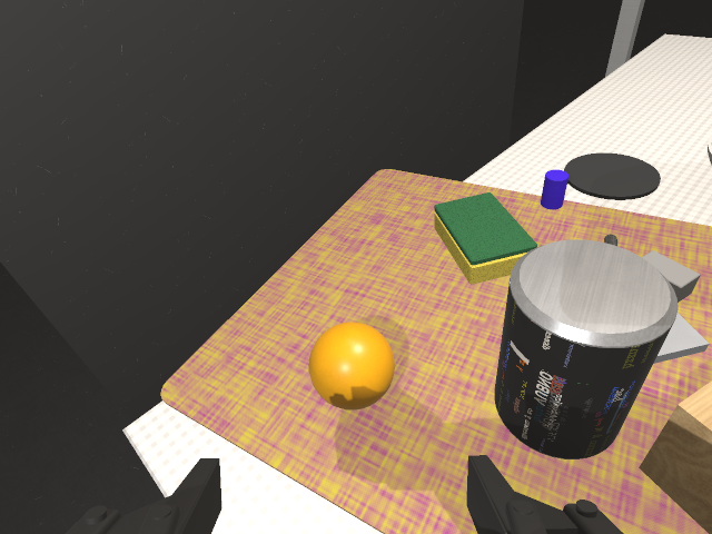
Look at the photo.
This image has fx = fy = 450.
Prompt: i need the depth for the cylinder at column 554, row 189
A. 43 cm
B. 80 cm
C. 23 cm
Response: A.

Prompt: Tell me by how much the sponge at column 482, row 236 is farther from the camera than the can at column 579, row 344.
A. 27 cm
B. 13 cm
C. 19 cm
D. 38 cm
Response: C.

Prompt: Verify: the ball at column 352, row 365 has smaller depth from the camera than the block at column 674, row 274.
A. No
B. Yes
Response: B.

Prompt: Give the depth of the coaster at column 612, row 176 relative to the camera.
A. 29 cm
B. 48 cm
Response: B.

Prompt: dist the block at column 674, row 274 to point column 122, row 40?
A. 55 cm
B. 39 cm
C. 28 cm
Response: A.

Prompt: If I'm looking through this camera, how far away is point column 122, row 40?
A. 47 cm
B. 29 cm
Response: A.

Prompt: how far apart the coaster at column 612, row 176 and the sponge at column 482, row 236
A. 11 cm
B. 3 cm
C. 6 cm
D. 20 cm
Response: D.

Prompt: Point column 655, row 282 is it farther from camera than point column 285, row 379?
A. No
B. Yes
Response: A.

